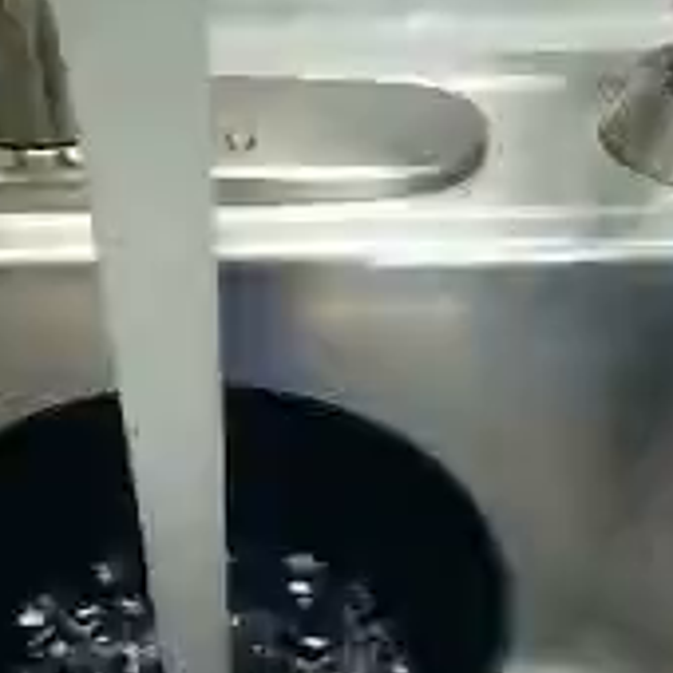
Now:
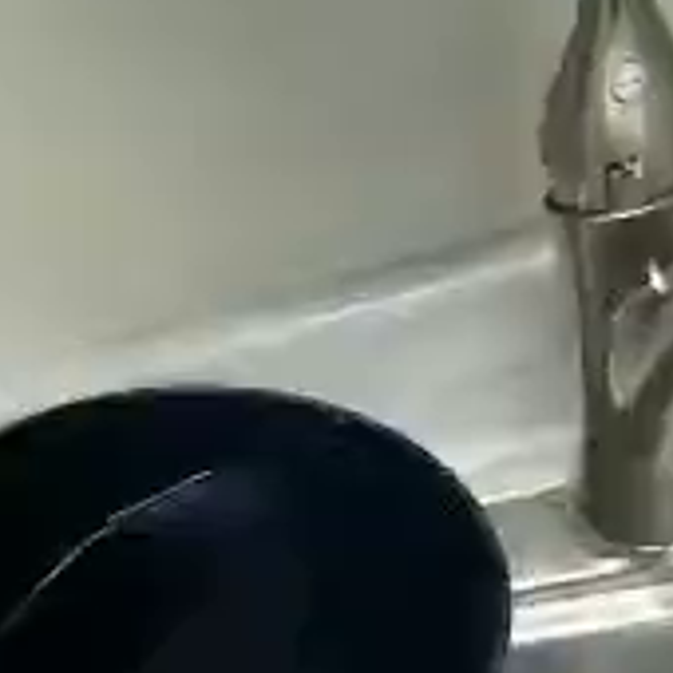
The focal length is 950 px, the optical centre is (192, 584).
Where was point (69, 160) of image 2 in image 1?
out of view
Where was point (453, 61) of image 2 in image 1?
out of view
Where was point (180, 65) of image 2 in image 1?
out of view
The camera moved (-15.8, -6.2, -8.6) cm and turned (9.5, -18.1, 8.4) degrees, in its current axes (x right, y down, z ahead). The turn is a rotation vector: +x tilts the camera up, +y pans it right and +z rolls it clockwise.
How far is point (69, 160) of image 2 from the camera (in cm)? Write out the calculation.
In image 1: out of view, so can't triangulate
Estimated depth ≈ 42.9 cm
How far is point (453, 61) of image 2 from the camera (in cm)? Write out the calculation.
In image 1: out of view, so can't triangulate
Estimated depth ≈ 38.4 cm
